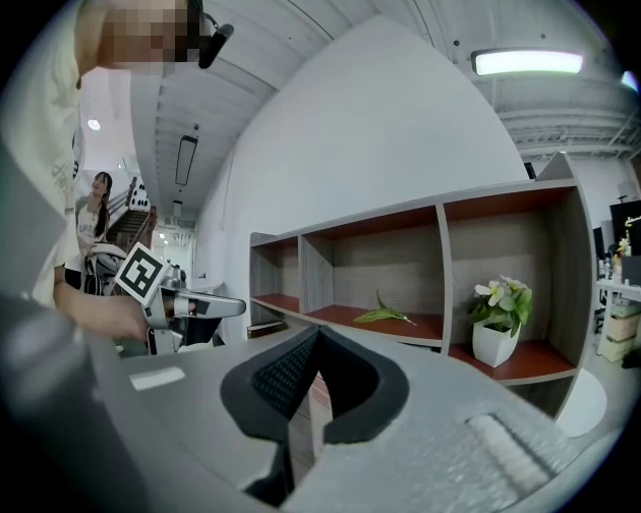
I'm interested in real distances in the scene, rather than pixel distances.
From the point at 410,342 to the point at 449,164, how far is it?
1.295 feet

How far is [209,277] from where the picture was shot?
182.0 centimetres

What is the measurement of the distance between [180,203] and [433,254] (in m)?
4.247

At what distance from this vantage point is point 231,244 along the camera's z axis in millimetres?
1200

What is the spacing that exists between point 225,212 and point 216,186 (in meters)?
1.075

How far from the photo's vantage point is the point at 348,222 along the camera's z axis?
0.295m

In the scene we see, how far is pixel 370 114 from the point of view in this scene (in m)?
0.396

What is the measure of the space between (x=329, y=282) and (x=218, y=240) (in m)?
1.632

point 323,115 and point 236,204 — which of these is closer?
point 323,115

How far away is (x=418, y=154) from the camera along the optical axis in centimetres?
31.3

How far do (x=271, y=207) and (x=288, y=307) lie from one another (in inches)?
21.82

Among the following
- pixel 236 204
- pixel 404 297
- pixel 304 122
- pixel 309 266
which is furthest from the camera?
pixel 236 204

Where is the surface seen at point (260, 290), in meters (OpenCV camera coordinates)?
(-0.245, 0.141, 0.605)

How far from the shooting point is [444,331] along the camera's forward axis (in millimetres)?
176

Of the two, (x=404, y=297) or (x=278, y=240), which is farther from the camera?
(x=278, y=240)

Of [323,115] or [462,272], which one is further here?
[323,115]

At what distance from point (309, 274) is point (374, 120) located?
53.4cm

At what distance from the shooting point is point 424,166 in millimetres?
306

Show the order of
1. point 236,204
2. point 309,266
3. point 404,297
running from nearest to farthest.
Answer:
point 404,297
point 309,266
point 236,204

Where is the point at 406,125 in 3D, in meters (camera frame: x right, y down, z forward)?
(0.248, -0.374, 0.325)

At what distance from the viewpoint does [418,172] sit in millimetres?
318

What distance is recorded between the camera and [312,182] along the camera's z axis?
0.565 metres

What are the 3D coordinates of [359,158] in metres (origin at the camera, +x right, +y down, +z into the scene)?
(0.124, -0.310, 0.429)
